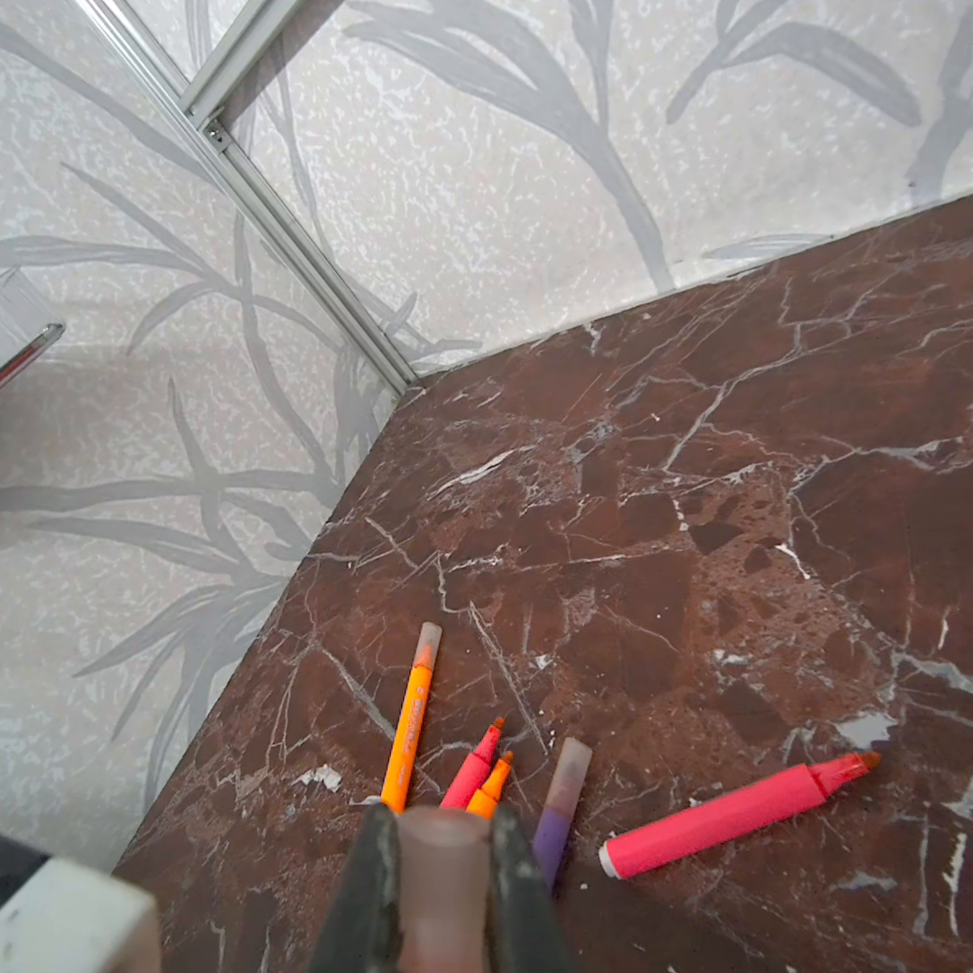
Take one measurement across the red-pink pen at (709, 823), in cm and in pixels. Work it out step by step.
Actual span ≈ 12.2 cm
Edge pixels: (602, 865), (880, 757)
Span in the image = √((880 − 602)² + (865 − 757)²) = 298 px
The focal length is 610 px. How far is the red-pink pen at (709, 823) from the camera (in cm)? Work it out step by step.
Depth = focal length × actual span / span in the image = 610 × 12.2 / 298 = 25.0 cm
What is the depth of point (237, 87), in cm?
65.8
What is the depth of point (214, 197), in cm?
72.2
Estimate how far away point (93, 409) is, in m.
0.62
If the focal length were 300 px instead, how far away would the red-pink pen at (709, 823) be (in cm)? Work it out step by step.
Depth = focal length × actual span / span in the image = 300 × 12.2 / 298 = 12.3 cm
